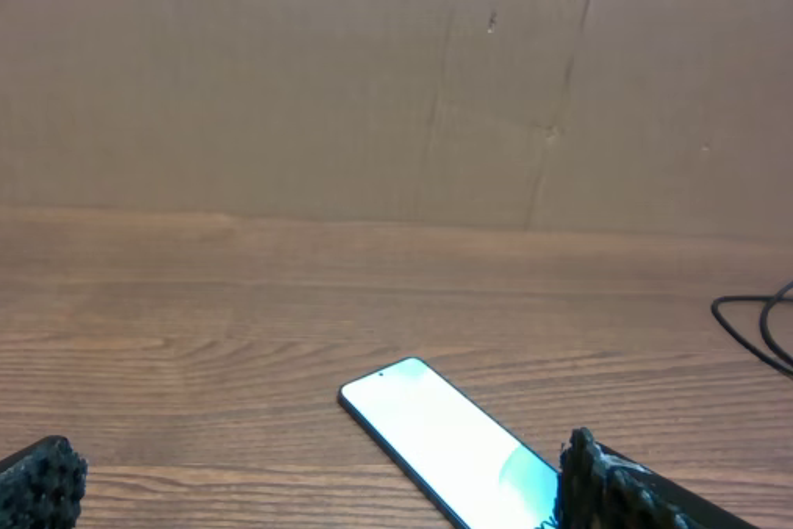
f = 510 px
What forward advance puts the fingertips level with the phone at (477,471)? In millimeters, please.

149 mm

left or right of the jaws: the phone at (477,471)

right

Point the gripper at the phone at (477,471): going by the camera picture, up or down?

down

